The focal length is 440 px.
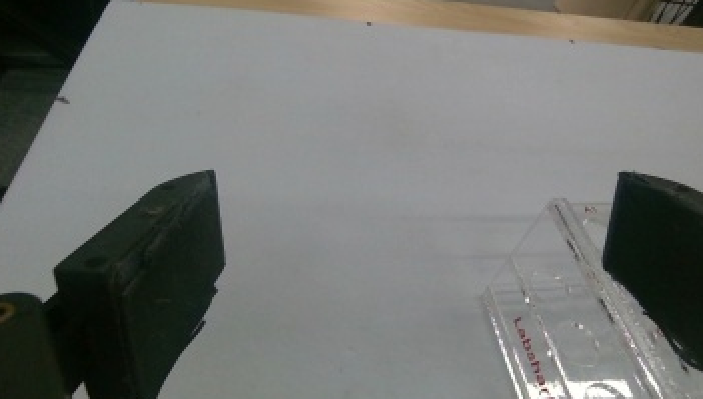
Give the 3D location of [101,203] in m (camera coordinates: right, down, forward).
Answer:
(-0.122, 0.002, 0.217)

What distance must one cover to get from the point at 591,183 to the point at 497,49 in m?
0.159

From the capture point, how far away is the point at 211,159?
245 millimetres

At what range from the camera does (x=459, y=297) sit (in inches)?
8.32

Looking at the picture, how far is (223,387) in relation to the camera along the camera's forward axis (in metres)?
0.172

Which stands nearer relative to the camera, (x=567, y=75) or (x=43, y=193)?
(x=43, y=193)

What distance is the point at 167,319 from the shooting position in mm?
72

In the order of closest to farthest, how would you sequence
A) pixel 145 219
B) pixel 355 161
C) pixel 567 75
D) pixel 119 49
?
pixel 145 219 < pixel 355 161 < pixel 119 49 < pixel 567 75

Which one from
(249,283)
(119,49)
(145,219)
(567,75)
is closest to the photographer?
(145,219)

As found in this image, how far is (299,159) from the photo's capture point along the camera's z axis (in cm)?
25.5

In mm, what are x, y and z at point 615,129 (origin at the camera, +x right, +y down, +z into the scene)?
(202, -54, 322)

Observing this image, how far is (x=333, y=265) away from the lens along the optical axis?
8.40 inches

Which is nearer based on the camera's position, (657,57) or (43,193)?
(43,193)

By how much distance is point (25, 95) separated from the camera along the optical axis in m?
1.262

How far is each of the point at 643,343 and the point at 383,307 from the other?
0.344 feet

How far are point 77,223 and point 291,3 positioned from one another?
0.296 metres

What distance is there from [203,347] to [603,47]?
435 mm

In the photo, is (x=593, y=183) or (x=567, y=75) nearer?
(x=593, y=183)

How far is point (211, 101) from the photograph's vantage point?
10.87 inches

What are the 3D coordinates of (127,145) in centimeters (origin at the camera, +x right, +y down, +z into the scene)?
(-12.4, -3.0, 24.4)

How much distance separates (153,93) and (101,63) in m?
0.047

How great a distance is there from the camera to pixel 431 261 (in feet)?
0.729

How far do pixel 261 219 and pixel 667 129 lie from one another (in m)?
0.323
